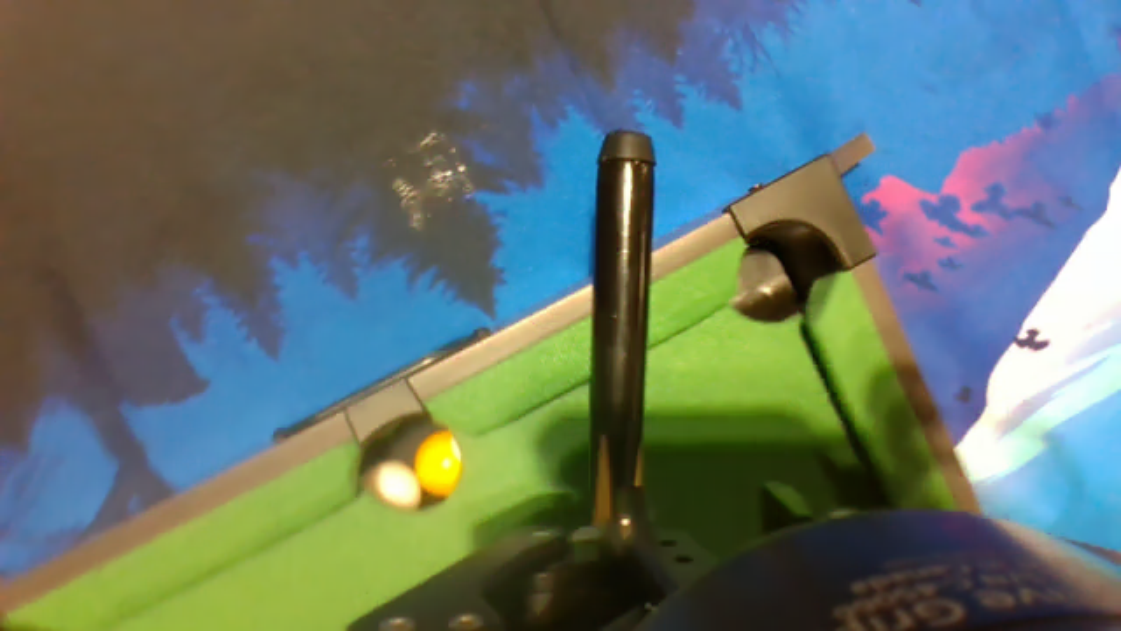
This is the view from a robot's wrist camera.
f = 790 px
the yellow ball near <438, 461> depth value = 0.29 metres
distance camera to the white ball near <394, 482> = 0.29 metres
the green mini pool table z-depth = 0.29 metres
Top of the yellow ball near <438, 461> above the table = 0.05 metres
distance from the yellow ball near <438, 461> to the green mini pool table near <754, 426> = 0.12 metres
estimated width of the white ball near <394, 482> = 0.02 metres
